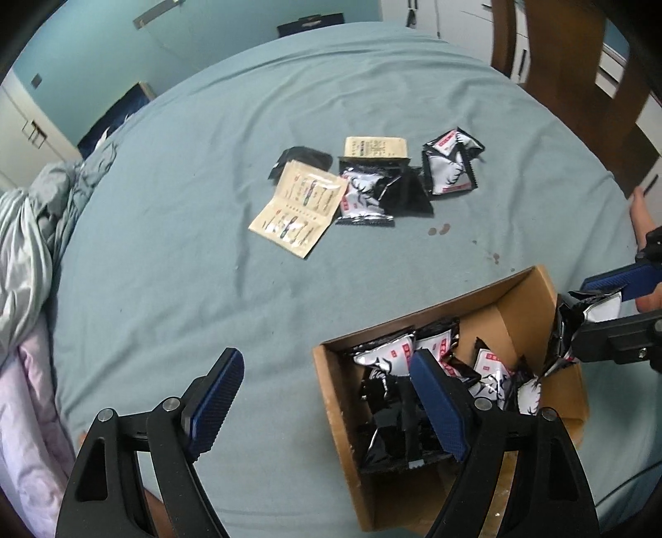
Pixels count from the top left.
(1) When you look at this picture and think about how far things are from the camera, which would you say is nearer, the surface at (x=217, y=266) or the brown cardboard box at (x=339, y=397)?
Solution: The brown cardboard box at (x=339, y=397).
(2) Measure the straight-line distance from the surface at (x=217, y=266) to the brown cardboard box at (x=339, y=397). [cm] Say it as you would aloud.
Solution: Twenty-one centimetres.
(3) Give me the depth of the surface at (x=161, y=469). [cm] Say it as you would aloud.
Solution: Four centimetres.
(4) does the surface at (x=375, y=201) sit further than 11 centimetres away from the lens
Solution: Yes.
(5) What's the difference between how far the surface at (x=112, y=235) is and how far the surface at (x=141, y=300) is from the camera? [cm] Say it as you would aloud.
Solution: Seven centimetres.
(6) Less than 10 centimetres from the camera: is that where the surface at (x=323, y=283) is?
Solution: No.
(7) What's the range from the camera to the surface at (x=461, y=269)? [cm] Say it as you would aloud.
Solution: Twenty-four centimetres.
